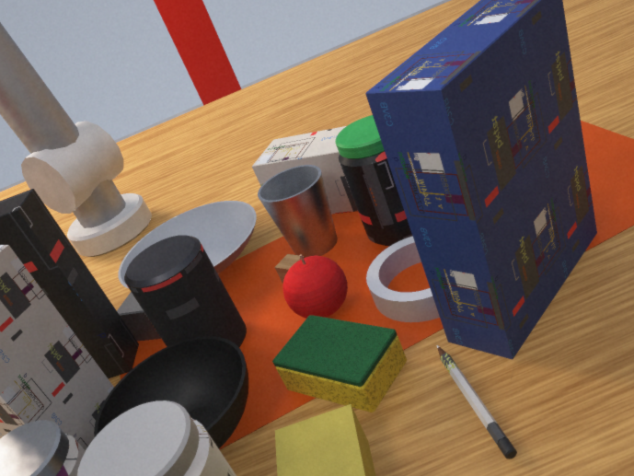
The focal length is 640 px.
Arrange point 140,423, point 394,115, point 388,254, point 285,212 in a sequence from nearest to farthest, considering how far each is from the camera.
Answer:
point 140,423, point 394,115, point 388,254, point 285,212

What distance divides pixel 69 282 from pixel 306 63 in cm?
88.7

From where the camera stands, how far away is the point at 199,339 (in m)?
0.553

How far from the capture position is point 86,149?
33.87 inches

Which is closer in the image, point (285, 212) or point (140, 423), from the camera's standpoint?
point (140, 423)

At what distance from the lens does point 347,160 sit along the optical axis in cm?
61.6

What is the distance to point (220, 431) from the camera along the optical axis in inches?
18.29

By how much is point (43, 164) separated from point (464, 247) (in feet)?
2.005

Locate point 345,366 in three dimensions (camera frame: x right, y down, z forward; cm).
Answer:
(2.1, 9.7, 47.8)

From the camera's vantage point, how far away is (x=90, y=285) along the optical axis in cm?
61.6

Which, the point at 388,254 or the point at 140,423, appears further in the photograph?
the point at 388,254

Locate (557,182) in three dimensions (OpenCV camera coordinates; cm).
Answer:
(18.4, -4.2, 48.7)

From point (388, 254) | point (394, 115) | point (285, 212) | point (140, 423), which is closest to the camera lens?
point (140, 423)

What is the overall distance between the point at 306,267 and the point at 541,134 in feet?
0.753

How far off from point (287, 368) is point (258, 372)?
6.7 centimetres

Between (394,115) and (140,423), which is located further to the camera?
(394,115)

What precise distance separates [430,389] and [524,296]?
10.0cm

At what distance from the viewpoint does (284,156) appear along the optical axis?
29.29 inches

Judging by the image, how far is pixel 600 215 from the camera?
57.6 cm

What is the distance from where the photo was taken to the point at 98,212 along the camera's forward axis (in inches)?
35.08

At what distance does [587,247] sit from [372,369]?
225mm

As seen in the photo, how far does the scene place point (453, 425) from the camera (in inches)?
17.42

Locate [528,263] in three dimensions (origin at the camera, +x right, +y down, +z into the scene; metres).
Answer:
(0.157, 0.019, 0.470)
